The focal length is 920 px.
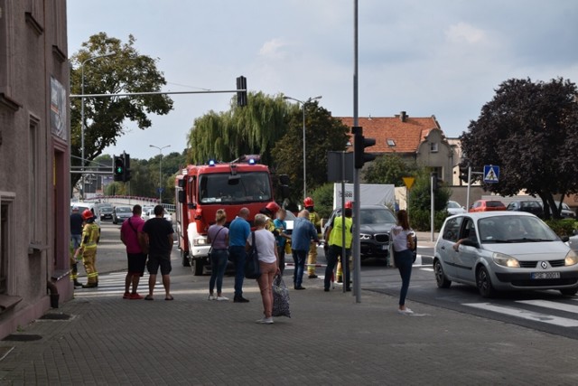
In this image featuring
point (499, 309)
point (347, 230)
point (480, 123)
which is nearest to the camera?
point (499, 309)

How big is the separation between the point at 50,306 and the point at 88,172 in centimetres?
1716

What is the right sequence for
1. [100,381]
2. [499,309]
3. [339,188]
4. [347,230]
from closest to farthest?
[100,381]
[499,309]
[347,230]
[339,188]

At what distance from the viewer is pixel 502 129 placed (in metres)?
54.4

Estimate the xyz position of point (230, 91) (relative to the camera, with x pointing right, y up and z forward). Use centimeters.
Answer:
(-191, 331, 3005)

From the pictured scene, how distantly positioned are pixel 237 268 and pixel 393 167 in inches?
2162

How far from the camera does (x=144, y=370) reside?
8836mm

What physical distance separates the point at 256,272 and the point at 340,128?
186ft

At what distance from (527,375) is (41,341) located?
5.56 meters

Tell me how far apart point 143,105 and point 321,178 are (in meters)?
18.8

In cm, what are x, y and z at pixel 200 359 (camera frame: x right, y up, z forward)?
(-91, -173, 953)

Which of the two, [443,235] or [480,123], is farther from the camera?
[480,123]

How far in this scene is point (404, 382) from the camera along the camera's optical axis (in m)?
8.24

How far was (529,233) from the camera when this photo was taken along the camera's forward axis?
17.1 metres

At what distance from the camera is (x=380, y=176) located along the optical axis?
234ft

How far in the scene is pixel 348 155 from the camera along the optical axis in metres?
16.8

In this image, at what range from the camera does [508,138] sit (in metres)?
53.7

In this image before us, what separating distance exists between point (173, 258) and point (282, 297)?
22.2 meters

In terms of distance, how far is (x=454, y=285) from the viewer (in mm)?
19750

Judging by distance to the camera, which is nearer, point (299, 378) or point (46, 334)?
point (299, 378)

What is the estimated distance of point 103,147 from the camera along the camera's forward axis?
2085 inches

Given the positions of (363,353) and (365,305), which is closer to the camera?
(363,353)

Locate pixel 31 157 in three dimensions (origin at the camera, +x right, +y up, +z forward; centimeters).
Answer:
(-379, 52, 1349)
